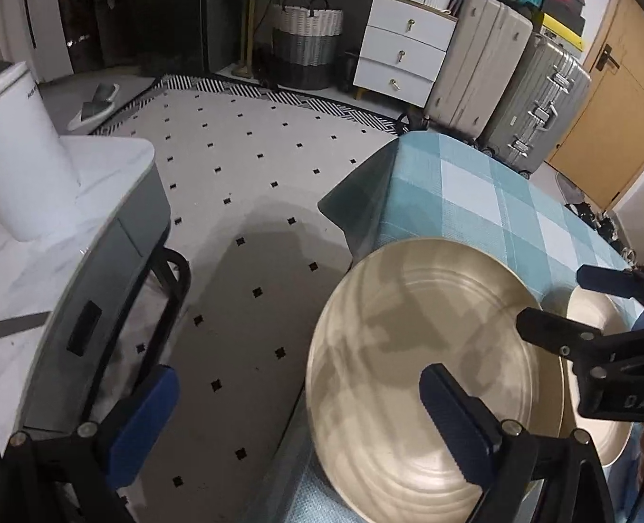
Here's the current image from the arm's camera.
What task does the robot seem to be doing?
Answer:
It seems to be handling plates on a table covered with a checked cloth.
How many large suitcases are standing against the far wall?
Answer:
Two suitcases
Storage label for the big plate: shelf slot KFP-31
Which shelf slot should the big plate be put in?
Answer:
Shelf slot KFP-31
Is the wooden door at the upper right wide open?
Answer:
No, the wooden door looks shut.
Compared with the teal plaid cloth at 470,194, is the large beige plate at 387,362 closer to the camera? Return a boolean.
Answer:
True
